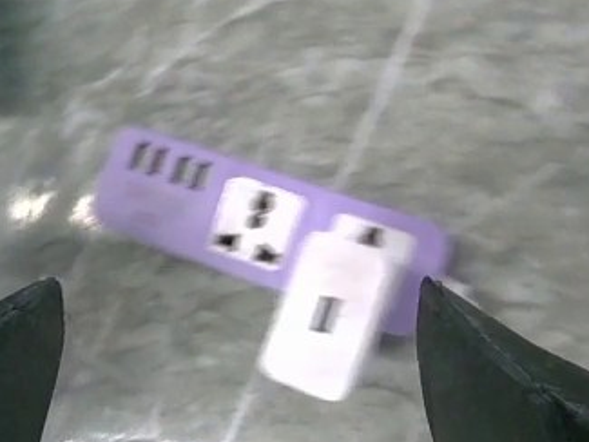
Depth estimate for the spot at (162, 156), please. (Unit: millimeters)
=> The camera is 323 mm from the spot at (162, 156).
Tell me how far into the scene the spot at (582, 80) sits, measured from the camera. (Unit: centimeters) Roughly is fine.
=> Maybe 32 cm.
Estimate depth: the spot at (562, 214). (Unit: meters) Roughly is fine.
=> 0.32 m from the camera.
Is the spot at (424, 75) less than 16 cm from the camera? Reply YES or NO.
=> NO
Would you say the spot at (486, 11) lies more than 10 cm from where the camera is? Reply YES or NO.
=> YES
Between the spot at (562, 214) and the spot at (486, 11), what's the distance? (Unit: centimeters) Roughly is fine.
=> Around 10 cm, point to point.
